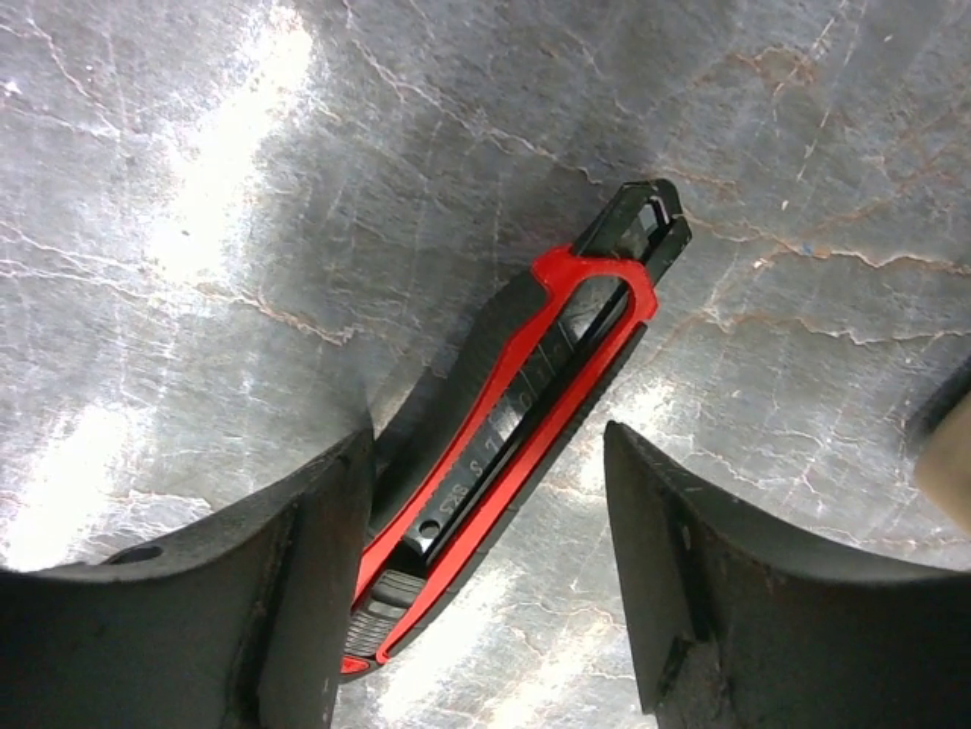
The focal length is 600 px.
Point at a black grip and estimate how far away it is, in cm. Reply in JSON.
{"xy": [518, 302], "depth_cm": 12.8}
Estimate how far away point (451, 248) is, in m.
0.131
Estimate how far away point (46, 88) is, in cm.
10.6
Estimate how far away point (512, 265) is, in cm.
13.5
